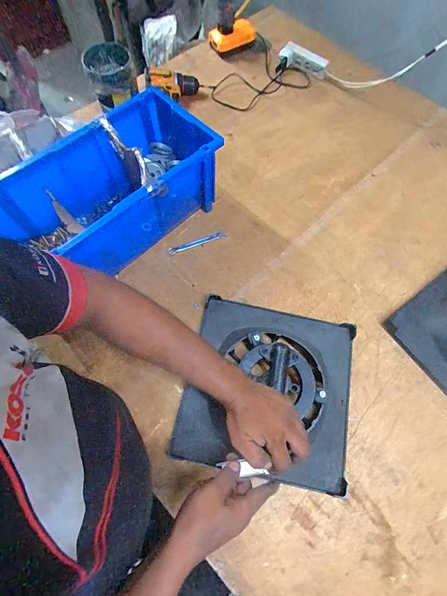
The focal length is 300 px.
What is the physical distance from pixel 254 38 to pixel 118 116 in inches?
23.89

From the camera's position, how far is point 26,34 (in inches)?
51.49

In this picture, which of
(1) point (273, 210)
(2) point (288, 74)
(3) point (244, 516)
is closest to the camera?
(3) point (244, 516)

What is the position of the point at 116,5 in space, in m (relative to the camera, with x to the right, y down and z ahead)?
(-0.369, -1.010, 1.046)

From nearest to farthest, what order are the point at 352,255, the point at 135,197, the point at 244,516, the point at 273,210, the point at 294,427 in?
1. the point at 244,516
2. the point at 294,427
3. the point at 135,197
4. the point at 352,255
5. the point at 273,210

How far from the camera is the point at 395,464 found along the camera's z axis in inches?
20.23

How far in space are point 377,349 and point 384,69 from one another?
856mm

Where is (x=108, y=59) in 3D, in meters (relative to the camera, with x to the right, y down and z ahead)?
(-0.273, -0.567, 0.721)

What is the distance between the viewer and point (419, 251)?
2.187 ft

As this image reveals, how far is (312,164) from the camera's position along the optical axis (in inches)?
29.66

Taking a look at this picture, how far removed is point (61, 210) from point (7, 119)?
26.5 cm

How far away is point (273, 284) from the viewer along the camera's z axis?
629 mm

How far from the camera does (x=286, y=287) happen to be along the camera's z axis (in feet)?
2.049

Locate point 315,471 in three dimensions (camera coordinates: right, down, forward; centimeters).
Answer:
(15.4, 28.9, 49.3)

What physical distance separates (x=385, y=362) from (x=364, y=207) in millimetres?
357

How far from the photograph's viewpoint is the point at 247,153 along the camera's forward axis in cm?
76.8

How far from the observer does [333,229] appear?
676 millimetres

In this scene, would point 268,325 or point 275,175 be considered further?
point 275,175

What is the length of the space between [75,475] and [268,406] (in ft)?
0.791

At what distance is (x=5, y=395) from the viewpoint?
207 mm

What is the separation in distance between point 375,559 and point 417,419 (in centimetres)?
23.6

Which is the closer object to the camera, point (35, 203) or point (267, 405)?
point (267, 405)
